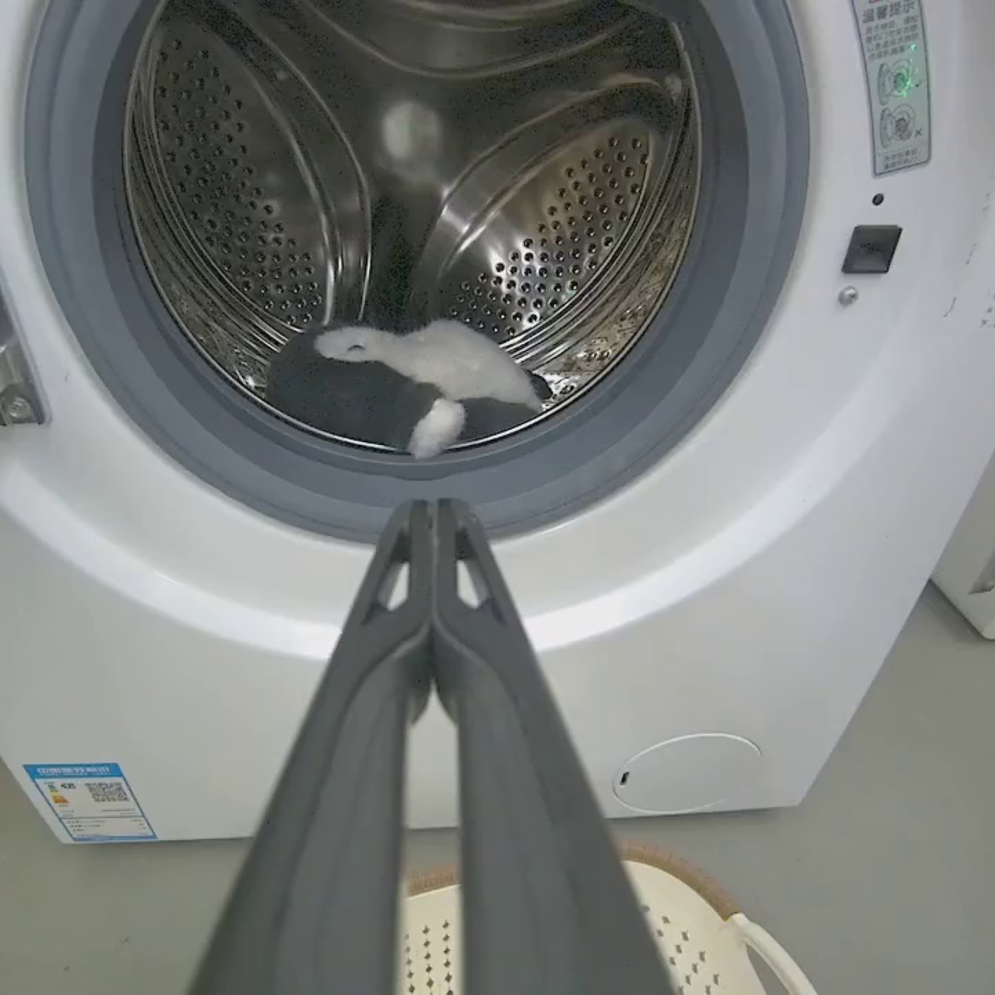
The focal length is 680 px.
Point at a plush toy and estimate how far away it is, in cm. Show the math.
Position in the image: (419, 391)
Edge pixels: (267, 399), (543, 382)
Apparent span = sqrt((543 - 267)^2 + (399 - 382)^2) = 277 px
Actual span: about 18.8 cm
Distance = focal length * actual span / apparent span = 680 * 18.8 / 277 = 46.2 cm
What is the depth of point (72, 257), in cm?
29.7
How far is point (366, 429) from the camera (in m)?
0.462
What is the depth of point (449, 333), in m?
0.510
